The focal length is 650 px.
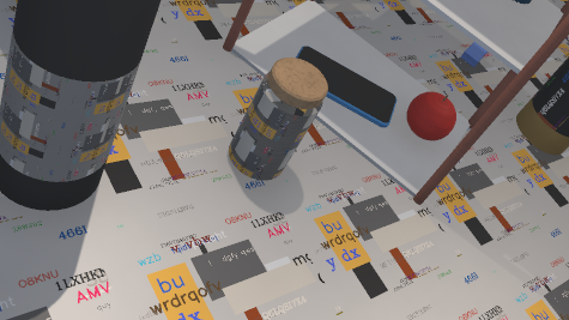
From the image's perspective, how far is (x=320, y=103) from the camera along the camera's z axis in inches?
23.83

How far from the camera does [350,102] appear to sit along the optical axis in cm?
79.0

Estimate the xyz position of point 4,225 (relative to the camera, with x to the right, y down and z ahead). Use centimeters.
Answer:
(-21.9, 5.1, 54.3)

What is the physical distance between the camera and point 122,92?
493 millimetres

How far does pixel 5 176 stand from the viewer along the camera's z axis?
21.41 inches

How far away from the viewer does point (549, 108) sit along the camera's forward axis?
0.878 meters

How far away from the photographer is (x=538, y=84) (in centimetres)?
103.9

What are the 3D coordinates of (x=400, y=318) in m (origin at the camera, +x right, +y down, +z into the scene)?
(0.113, 0.152, 0.629)

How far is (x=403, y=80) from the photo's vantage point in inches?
34.63

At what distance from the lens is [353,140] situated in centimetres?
76.0

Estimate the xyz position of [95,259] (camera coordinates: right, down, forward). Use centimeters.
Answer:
(-15.2, 8.0, 55.3)

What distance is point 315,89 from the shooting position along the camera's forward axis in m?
0.597

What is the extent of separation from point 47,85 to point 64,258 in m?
0.154
